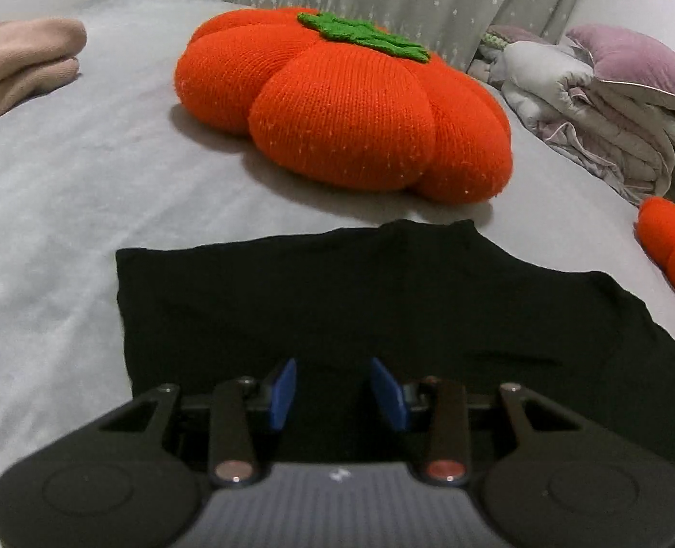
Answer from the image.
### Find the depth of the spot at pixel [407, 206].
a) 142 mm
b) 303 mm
b) 303 mm

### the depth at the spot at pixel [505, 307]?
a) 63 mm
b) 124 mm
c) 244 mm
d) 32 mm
c) 244 mm

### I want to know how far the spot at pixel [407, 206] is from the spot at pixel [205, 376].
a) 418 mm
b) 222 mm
b) 222 mm

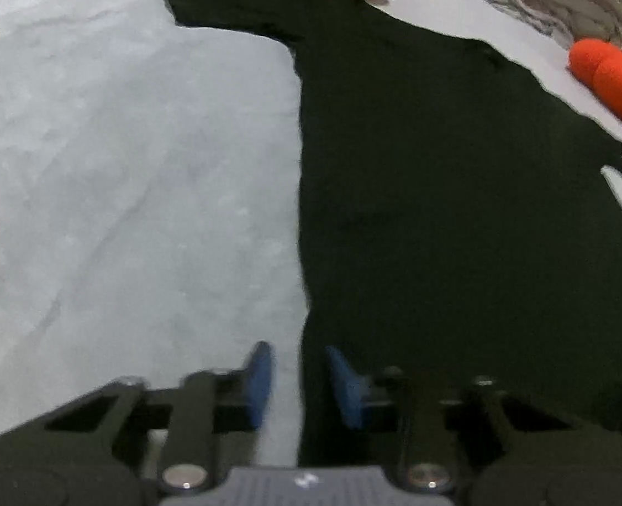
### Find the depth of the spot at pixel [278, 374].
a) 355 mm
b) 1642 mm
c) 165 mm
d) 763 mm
c) 165 mm

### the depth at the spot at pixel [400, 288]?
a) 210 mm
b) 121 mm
a) 210 mm

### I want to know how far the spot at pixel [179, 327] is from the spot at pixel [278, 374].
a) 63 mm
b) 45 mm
b) 45 mm

